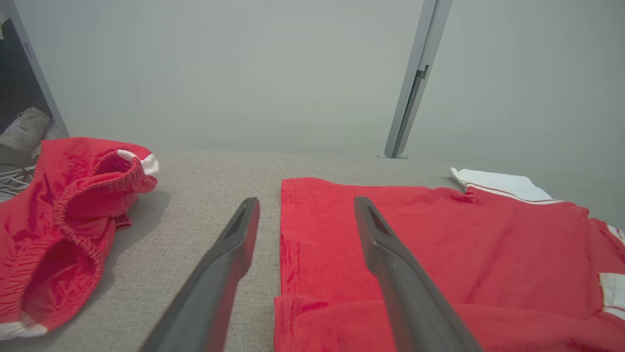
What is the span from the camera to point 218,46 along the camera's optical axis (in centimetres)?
57.4

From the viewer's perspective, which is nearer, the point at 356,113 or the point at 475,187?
the point at 475,187

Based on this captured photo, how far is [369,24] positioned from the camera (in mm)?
562

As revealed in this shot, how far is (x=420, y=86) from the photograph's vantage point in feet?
2.15

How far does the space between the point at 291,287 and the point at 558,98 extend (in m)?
0.95

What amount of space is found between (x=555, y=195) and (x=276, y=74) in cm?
62.8

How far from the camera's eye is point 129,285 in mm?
198

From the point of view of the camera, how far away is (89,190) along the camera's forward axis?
18.5 cm

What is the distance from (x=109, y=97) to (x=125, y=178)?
0.61 m

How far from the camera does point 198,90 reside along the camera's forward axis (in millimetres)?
626

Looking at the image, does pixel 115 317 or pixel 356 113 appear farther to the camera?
pixel 356 113

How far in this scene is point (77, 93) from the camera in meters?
0.61

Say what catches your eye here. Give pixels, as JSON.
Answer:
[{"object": "pale shoe", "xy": [24, 129]}]

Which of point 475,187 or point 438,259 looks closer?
point 438,259

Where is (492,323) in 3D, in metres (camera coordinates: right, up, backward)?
(0.141, -0.107, -0.181)

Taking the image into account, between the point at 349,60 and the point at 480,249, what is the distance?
53.0 cm

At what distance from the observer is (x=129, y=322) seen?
0.575 feet

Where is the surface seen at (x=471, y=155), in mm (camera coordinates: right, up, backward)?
(523, 103, -776)
